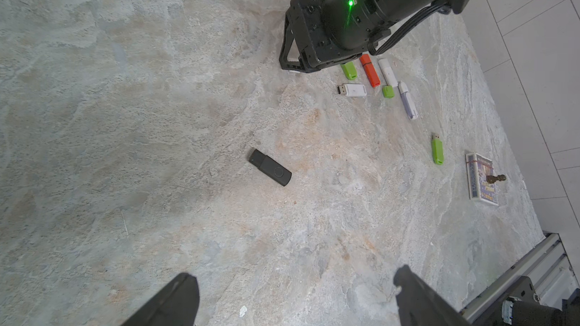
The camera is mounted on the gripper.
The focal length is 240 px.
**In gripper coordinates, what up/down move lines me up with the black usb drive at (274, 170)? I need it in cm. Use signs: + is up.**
-5.9

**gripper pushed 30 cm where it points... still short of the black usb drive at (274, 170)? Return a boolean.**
False

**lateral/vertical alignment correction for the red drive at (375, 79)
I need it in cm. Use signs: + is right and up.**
(12.9, 0.3)

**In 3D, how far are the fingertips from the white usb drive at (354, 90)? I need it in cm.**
31.3

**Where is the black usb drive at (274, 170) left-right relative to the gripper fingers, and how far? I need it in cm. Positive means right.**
-2.8

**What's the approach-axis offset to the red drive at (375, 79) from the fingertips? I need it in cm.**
33.6

